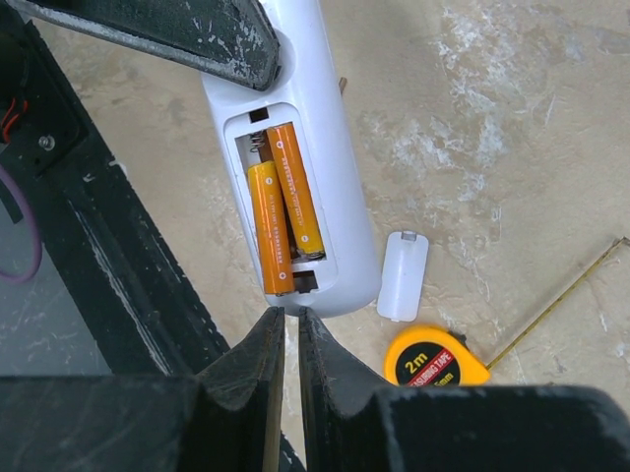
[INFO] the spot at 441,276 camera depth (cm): 29.3
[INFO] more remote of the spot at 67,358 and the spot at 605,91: spot at 67,358
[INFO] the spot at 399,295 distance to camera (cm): 29.5
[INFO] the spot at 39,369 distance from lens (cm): 38.0
